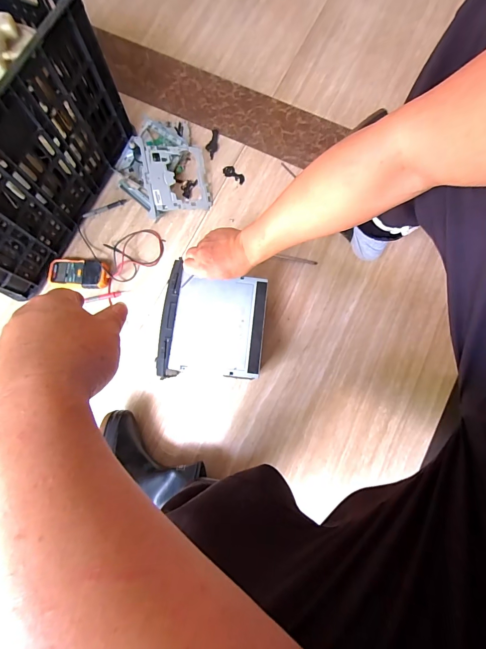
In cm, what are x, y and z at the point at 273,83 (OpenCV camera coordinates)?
(7.7, -61.6, 79.2)

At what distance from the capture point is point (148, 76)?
0.80 metres

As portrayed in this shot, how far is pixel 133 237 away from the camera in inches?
27.35

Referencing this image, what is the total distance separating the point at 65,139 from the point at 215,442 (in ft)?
2.17

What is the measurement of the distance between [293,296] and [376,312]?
0.18 metres

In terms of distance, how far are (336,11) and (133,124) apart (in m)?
0.64

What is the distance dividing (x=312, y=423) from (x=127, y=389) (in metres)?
0.38

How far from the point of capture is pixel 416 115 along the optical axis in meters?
0.26

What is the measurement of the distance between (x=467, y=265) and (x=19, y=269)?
0.77m

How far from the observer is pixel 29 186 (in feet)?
1.84

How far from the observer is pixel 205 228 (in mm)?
708

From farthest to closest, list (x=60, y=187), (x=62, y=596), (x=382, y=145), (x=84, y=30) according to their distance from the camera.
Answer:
(x=60, y=187) > (x=84, y=30) > (x=382, y=145) > (x=62, y=596)

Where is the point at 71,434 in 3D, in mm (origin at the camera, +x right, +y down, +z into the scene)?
(-75, 48, 134)

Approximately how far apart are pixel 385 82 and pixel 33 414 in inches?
40.61

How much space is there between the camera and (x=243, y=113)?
0.78 m

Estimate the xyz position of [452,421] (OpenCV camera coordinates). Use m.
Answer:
(0.425, 0.197, 0.625)

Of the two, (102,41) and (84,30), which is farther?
(102,41)

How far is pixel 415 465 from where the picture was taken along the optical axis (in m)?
0.60

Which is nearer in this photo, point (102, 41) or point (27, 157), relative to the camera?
point (27, 157)

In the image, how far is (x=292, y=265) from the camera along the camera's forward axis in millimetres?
685

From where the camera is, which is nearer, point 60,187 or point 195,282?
point 195,282

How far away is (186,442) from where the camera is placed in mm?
615

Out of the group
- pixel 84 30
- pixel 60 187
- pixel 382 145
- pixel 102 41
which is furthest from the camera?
pixel 102 41
